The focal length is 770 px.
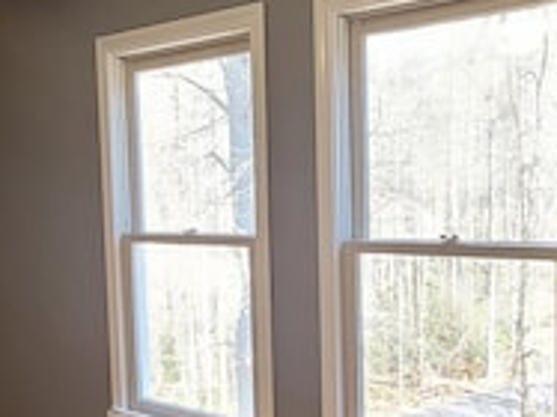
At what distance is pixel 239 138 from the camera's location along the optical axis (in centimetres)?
252

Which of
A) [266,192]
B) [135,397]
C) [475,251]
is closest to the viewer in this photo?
[475,251]

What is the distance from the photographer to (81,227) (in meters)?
2.92

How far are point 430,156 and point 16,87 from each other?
184cm

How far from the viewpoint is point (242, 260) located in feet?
8.32

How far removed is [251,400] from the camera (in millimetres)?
2521

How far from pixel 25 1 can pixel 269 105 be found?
133 centimetres

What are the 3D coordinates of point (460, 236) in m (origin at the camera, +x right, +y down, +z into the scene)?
(0.47, 0.08, 2.02)

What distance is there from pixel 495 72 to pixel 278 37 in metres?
0.65

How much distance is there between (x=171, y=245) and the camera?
2.72 meters

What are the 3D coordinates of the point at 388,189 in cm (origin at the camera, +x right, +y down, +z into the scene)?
(31, -5, 216)

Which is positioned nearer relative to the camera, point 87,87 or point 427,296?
point 427,296

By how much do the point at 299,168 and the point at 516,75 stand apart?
654 millimetres

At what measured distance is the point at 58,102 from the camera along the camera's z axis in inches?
117

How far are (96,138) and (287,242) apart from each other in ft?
3.10

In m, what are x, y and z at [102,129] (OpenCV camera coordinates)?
(-0.63, -0.28, 2.80)

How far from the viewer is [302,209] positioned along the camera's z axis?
226 centimetres

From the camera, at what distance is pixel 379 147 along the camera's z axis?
7.14 ft

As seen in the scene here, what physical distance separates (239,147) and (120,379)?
986mm

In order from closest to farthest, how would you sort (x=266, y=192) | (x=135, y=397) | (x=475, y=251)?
1. (x=475, y=251)
2. (x=266, y=192)
3. (x=135, y=397)

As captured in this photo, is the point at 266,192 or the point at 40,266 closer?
the point at 266,192

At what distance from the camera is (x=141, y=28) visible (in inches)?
104
